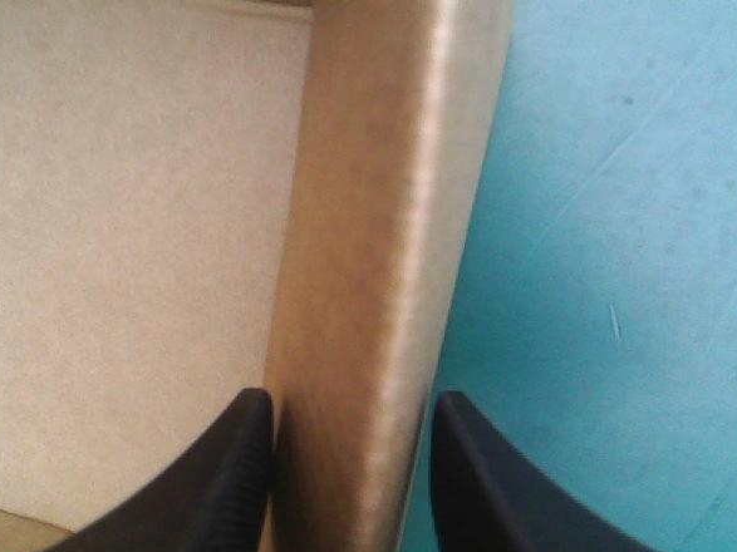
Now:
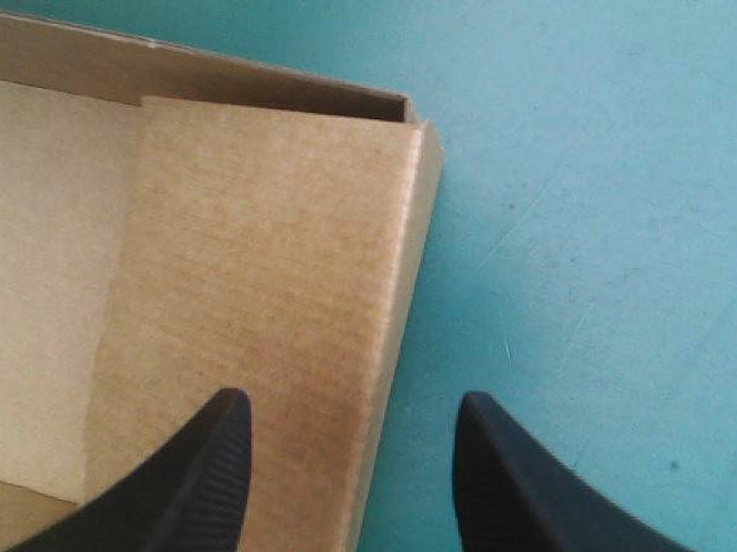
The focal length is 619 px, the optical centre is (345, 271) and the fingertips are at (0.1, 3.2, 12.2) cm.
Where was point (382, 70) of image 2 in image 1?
out of view
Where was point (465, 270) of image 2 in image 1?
[550, 205]
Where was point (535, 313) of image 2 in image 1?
[662, 270]
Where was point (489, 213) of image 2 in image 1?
[589, 113]
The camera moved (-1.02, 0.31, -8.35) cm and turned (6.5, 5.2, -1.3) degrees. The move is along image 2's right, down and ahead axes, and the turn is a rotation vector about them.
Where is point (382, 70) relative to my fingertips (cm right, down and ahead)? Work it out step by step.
Match in image 1: out of view, so can't triangulate
Depth by eye ≈ 25.4 cm
Right of the camera = (x − centre x) × depth / focal length = (382 − 345) × 25.4 / 619 = 1.5 cm
Down from the camera = (y − centre y) × depth / focal length = (70 − 271) × 25.4 / 619 = -8.2 cm
Offset = (right, down, depth) − fingertips = (1.5, -8.2, 25.4) − (0.1, 3.2, 12.2) = (1.4, -11.4, 13.2) cm
Between the fingers? no
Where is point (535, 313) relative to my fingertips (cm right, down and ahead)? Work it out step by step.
Match in image 1: (662, 270)
Lens distortion: small
With the camera's turn undone = (662, 270) rotated by (-6.5, -5.2, 1.3) degrees = (595, 346)
Shift in x = 595 − 535 = 60 px
Pixels from centre = 595 − 345 = 250 px
Depth = (focal length × move right − pixels from centre × move ahead) / shift = (619 × (-1.02) − 250 × (-8.35)) / 60 = (-631.38 − (-2087.5)) / 60 = 1456.12 / 60 = 24.3 cm
Right of the camera = (x − centre x) × depth / focal length = (535 − 345) × 24.3 / 619 = 7.5 cm
Down from the camera = (y − centre y) × depth / focal length = (313 − 271) × 24.3 / 619 = 1.6 cm
Offset = (right, down, depth) − fingertips = (7.5, 1.6, 24.3) − (0.1, 3.2, 12.2) = (7.4, -1.6, 12.1) cm
Between the fingers? no
